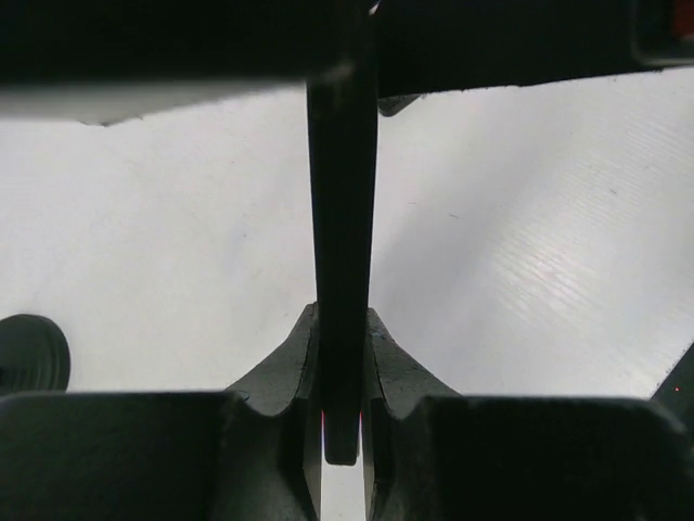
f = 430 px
Question: How far off is the thin dark phone seen at (341, 195) from whoever took this picture?
Answer: 8.5 centimetres

Question: How far off is the point at (286, 231) from whoever took this picture?
Answer: 35.2 centimetres

Question: How far off is the point at (284, 208) from whoever took this picture?
Answer: 35.8 centimetres

Question: How far off is the point at (144, 132) from whoever took this picture?
Answer: 42.0 centimetres

Question: How far off is the point at (506, 188) from whoever took this picture?
Answer: 31.3 centimetres

Question: How far off is the point at (4, 162) from whoever took this picture?
Answer: 46.4 centimetres

Question: How much distance separates the camera from the point at (291, 363)?
Answer: 9.4 centimetres

Question: depth of the point at (223, 142)
Answer: 39.1 centimetres

